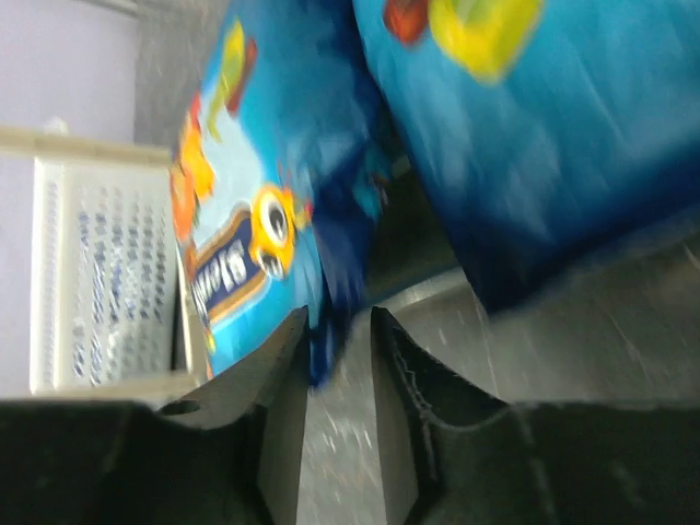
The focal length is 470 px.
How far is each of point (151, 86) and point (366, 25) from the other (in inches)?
19.78

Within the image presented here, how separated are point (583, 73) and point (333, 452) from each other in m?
0.22

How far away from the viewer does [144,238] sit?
45.9 cm

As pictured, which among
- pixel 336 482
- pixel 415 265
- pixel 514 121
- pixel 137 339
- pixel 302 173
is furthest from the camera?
pixel 137 339

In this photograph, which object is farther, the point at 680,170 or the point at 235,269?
the point at 235,269

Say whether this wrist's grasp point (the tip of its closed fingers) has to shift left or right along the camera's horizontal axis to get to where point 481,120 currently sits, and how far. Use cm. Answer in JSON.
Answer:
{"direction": "right", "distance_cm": 3.5}

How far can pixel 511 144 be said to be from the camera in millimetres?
108

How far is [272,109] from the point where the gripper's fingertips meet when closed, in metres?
0.07

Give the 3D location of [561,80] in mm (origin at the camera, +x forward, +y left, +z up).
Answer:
(97, -43, 37)

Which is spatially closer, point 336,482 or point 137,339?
point 336,482

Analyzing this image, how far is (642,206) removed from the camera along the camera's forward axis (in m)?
0.09

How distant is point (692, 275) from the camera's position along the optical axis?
12.5 cm

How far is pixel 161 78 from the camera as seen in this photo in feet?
1.72

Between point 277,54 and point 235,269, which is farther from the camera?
point 235,269

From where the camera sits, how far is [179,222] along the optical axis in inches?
10.04

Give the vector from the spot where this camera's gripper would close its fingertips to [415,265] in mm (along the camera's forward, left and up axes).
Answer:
(48, -30, 16)

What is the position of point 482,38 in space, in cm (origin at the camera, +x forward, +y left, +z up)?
(10.9, -3.1, 5.2)

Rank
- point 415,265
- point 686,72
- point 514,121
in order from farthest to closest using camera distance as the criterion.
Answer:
point 415,265 > point 514,121 > point 686,72

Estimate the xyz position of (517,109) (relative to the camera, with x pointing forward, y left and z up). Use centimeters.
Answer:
(10.5, -3.7, 3.4)

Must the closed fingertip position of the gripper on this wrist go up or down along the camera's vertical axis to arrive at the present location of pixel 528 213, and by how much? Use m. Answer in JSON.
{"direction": "up", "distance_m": 0.028}

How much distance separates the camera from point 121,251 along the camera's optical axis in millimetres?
455

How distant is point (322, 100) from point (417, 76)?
0.03 metres

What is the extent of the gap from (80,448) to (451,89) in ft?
0.37

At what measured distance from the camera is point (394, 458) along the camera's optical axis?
0.09m

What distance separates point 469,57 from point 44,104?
0.67m

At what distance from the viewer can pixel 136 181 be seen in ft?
1.51

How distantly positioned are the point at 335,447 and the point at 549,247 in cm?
18.2
